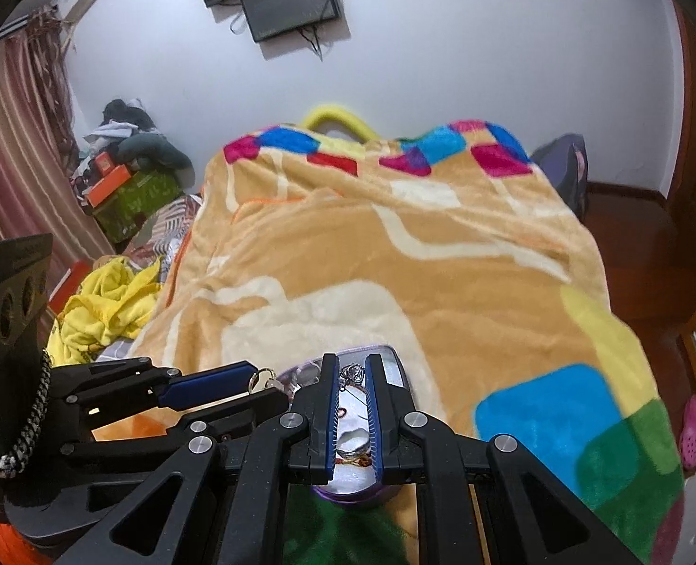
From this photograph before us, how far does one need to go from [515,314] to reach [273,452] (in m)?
0.199

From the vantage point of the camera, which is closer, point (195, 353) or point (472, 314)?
point (472, 314)

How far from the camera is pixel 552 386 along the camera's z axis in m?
0.148

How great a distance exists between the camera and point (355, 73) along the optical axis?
1.067 meters

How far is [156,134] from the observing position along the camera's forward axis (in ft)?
4.142

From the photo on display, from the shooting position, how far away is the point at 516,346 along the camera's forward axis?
176 millimetres

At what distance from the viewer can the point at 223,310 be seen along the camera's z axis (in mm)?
284

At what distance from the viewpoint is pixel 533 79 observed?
881 millimetres

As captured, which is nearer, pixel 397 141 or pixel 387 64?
pixel 397 141

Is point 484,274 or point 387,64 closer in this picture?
point 484,274

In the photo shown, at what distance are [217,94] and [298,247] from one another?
4.728 ft

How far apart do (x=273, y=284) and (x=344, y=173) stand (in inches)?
12.34

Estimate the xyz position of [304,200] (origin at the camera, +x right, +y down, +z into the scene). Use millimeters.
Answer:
(-64, -121, 419)

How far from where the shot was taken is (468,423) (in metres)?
0.153

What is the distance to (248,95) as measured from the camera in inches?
46.70

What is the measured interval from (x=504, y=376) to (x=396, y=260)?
0.454 feet

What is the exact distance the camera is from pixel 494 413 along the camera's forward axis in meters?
0.151

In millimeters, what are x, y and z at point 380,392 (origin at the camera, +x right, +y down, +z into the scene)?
(11, 36, 92)

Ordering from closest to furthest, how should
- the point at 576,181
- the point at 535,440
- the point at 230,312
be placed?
the point at 535,440
the point at 230,312
the point at 576,181

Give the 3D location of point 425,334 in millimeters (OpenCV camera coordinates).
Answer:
(57, 39, 209)

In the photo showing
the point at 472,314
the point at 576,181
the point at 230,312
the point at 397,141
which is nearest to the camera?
the point at 472,314

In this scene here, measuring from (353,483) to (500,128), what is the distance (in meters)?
0.713

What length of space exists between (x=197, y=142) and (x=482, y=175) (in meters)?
1.567
